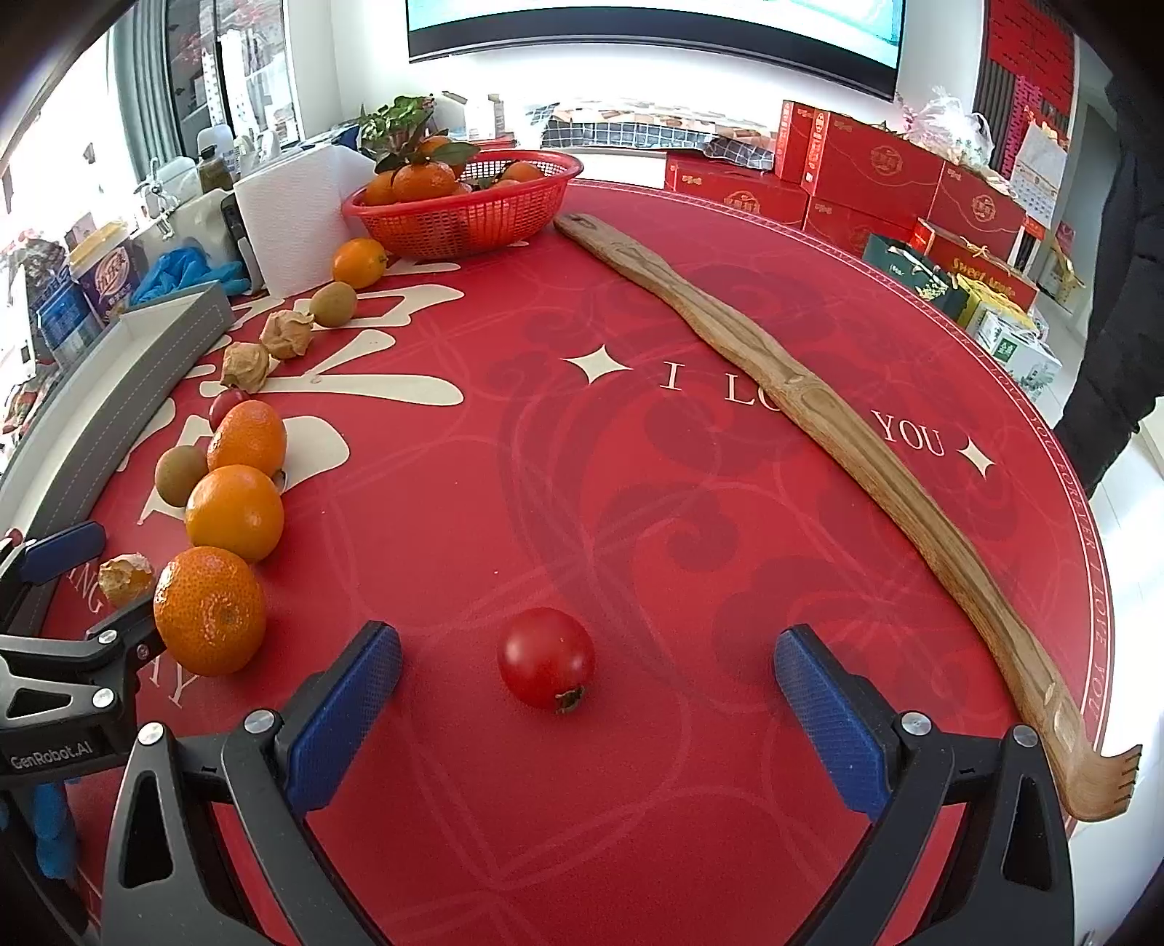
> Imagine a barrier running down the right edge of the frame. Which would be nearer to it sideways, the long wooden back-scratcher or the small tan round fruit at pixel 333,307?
the long wooden back-scratcher
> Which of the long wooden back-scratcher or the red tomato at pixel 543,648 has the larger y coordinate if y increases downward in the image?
the red tomato
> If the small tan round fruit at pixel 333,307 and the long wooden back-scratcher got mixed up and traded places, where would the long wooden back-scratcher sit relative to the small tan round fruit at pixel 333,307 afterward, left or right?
left
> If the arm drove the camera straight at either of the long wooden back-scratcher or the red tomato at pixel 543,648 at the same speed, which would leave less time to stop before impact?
the red tomato
